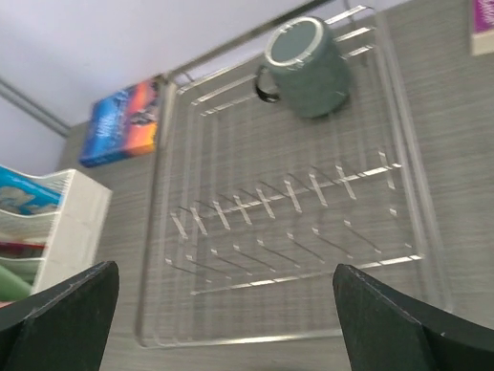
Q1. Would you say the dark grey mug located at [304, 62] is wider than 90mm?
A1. yes

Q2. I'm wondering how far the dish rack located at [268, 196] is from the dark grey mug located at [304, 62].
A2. 17.5cm

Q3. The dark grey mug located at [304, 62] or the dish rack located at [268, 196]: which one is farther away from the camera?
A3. the dish rack

